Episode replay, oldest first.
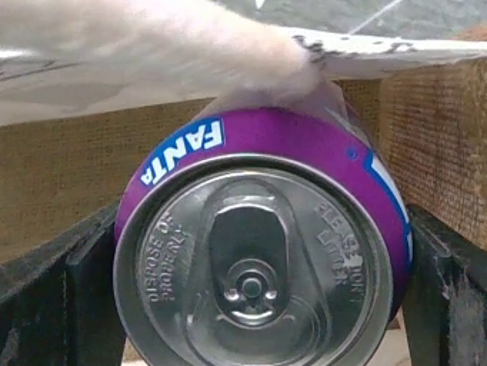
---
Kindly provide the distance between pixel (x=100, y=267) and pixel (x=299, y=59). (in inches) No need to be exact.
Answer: 2 in
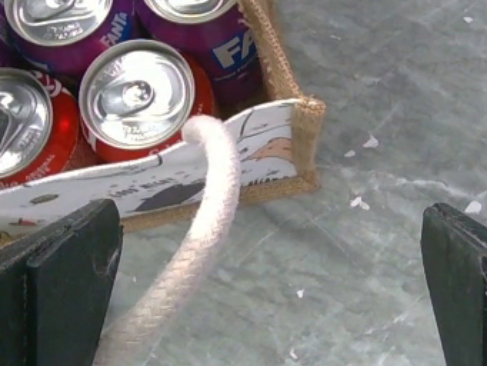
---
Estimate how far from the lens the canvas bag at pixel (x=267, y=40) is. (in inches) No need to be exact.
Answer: 9 in
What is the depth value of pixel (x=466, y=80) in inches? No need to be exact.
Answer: 14 in
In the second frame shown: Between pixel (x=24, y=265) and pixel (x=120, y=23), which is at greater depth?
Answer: Pixel (x=120, y=23)
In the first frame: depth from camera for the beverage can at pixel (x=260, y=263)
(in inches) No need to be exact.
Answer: 4 in
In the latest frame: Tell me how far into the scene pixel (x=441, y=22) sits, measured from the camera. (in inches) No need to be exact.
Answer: 15 in
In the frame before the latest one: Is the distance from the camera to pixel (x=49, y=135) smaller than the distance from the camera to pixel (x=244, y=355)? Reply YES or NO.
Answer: NO
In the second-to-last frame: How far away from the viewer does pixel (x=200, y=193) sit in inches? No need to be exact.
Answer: 4 in
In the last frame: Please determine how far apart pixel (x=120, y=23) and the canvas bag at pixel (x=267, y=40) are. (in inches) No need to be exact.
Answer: 4 in
